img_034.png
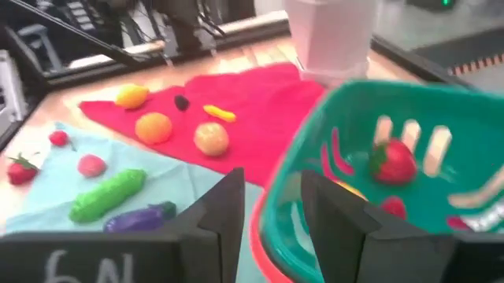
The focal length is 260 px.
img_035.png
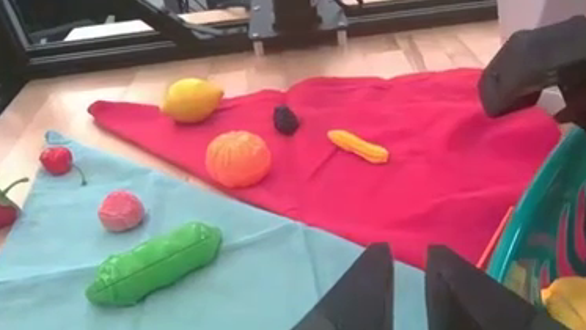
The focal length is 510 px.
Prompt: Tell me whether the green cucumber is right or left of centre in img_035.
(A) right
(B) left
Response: (B) left

